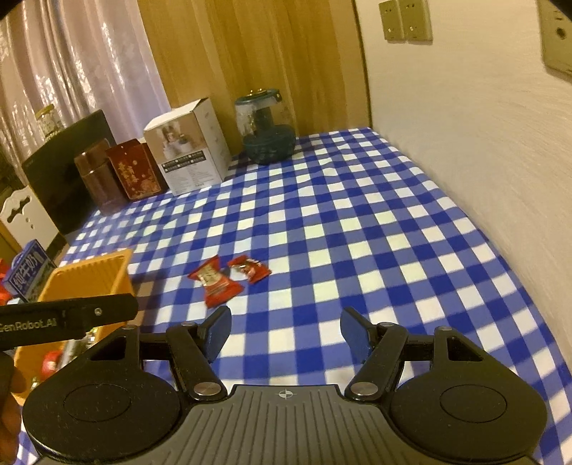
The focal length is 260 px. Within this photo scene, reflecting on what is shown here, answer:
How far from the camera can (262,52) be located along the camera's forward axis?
0.515m

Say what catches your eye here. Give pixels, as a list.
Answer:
- pale curtain (71, 63)

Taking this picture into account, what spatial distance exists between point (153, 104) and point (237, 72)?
1.055 metres

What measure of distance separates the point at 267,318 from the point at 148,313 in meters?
0.184

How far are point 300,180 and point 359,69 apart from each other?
0.365m

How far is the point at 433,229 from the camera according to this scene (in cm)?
34.0

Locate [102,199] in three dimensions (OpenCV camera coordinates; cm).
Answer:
(-49.1, -12.9, 59.1)

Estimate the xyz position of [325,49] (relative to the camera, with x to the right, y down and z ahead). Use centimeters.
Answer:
(9.9, -48.4, 51.9)

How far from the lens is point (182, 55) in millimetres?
490

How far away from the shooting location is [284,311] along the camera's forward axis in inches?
11.88

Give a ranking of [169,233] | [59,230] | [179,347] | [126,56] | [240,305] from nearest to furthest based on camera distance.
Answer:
[179,347]
[240,305]
[169,233]
[59,230]
[126,56]

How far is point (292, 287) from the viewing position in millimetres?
326

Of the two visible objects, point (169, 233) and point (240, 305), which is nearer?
point (240, 305)

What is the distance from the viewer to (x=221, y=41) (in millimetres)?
482

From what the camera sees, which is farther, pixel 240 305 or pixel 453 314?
pixel 240 305

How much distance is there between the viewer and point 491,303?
233 millimetres

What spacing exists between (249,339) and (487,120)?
0.397 m

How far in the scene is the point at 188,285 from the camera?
1.200ft
